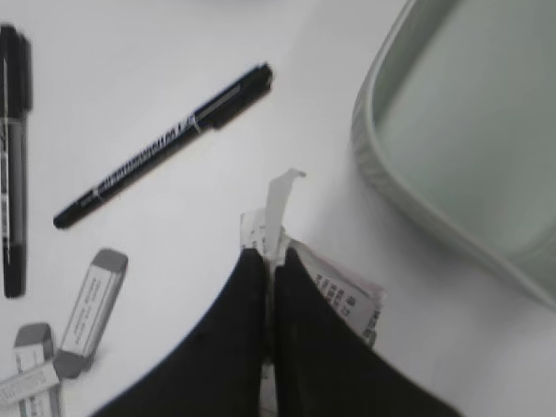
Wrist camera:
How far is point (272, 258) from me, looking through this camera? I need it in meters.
approximately 0.111 meters
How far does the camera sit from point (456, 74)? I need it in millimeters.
approximately 247 millimeters
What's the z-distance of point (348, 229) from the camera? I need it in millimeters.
approximately 249 millimeters
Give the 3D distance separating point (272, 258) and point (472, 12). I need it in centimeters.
approximately 21.1 centimeters
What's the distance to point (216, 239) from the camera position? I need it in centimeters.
approximately 24.7 centimeters
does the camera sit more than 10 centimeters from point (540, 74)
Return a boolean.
true
